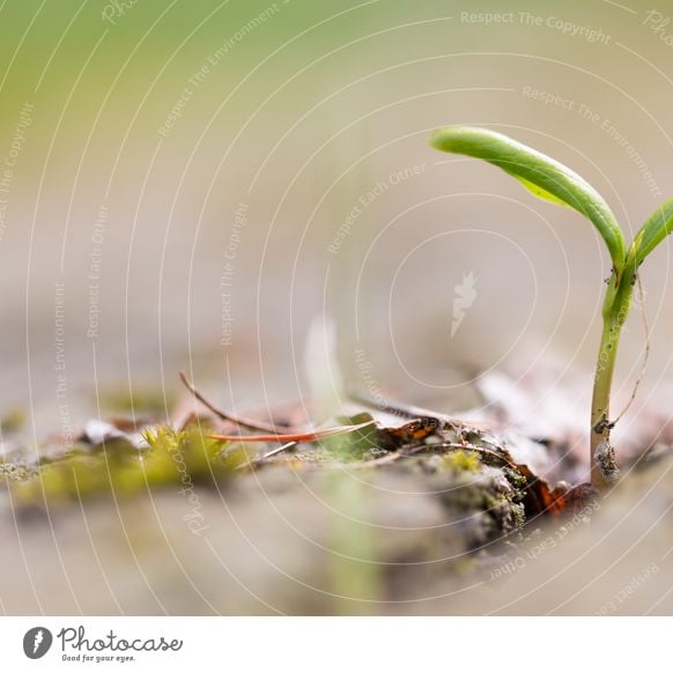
How far from the camera would you say pixel (157,540) is in cm?
Answer: ~14.0 cm.
Quick one: pixel (490,199) nearer the lens than the green leaf @ (534,177)?
Answer: No.
Is the small twig @ (295,435) less than 22 cm away from where the picture was taken?
Answer: Yes.
What's the distance from my viewpoint to the pale green stem in cm?
Answer: ~13.3 cm.
How far apart are the small twig @ (295,435) and the green leaf @ (534,177) in real space, point to point in cm?
Answer: ~3.9 cm.
How far does the camera sit from pixel (198,346) in cm?
Answer: ~15.7 cm.
Need depth of pixel (512,52) from the camera. In cm, please.
Answer: ~16.4 cm.
